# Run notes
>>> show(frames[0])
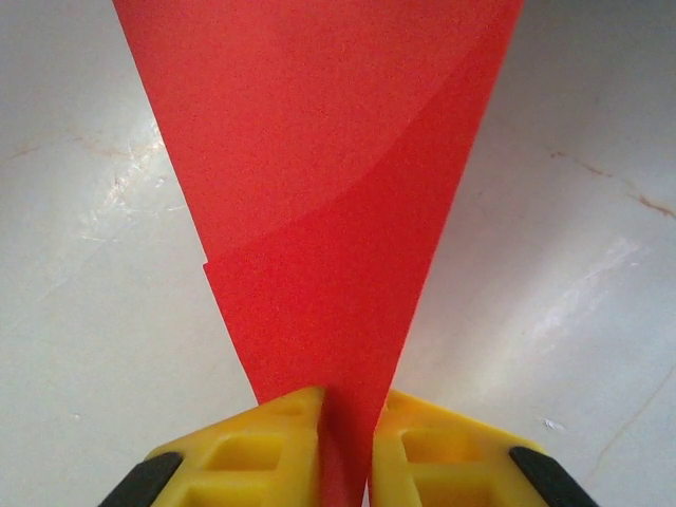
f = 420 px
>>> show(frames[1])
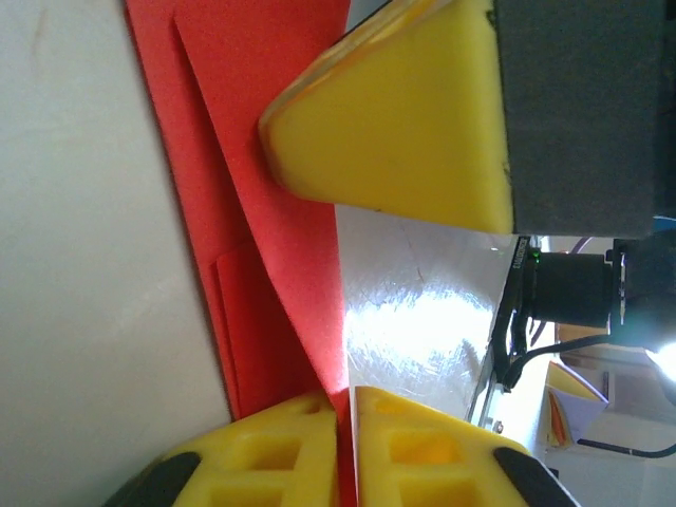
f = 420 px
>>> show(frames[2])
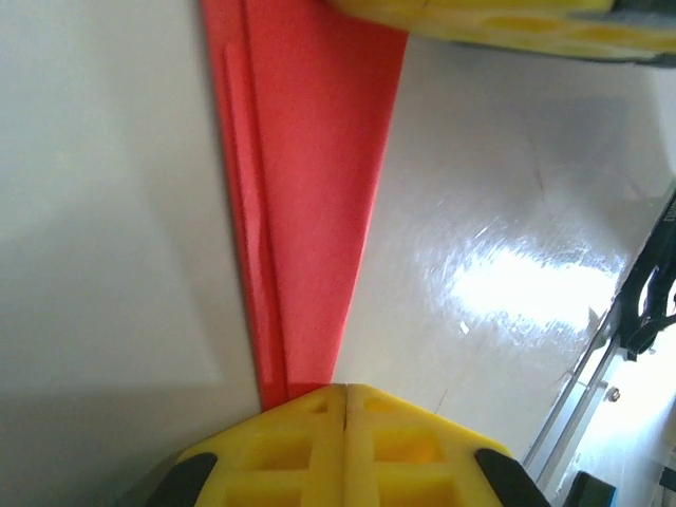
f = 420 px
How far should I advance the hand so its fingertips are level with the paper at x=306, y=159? 0.5 cm
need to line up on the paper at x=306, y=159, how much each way left by 0.7 cm, up by 5.5 cm
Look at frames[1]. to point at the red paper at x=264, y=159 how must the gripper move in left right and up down left by 1.6 cm, up by 5.4 cm
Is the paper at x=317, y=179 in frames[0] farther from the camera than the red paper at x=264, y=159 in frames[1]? yes
